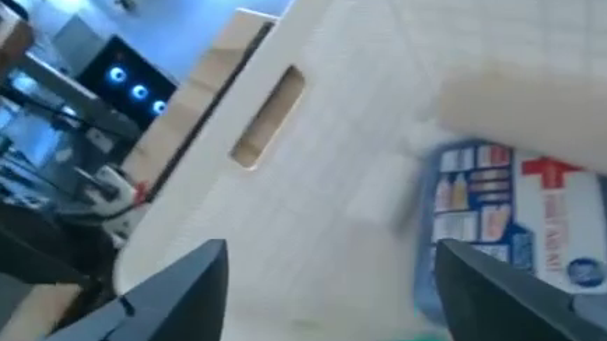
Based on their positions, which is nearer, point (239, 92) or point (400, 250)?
point (239, 92)

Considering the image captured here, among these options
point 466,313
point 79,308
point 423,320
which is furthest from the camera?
point 79,308

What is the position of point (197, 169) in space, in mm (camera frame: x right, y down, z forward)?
(-71, 0, 307)

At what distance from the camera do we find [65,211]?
0.50m

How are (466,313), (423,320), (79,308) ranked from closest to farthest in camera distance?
(466,313), (423,320), (79,308)

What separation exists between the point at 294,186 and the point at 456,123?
161 millimetres

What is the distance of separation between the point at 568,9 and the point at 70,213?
1.634 ft

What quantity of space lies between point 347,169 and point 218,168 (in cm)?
12.9

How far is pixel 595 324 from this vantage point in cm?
6.5

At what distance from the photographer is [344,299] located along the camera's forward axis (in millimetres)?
422

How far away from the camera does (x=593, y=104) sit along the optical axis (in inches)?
13.39

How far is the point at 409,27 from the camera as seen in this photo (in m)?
0.38

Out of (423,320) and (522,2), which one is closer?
(522,2)

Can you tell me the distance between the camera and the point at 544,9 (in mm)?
303

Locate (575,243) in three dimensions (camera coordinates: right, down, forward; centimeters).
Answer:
(18.3, 4.9, 30.3)

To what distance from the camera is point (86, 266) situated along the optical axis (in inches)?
20.42

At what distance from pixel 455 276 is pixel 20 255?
0.48 metres

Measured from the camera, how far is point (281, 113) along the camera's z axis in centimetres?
33.8

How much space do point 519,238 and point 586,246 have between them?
4.1 cm

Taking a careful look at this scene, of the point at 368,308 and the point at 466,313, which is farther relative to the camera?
the point at 368,308

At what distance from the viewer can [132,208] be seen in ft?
1.92

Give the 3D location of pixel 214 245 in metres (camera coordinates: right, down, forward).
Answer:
(-0.020, 0.017, 0.101)

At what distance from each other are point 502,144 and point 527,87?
1.94 inches
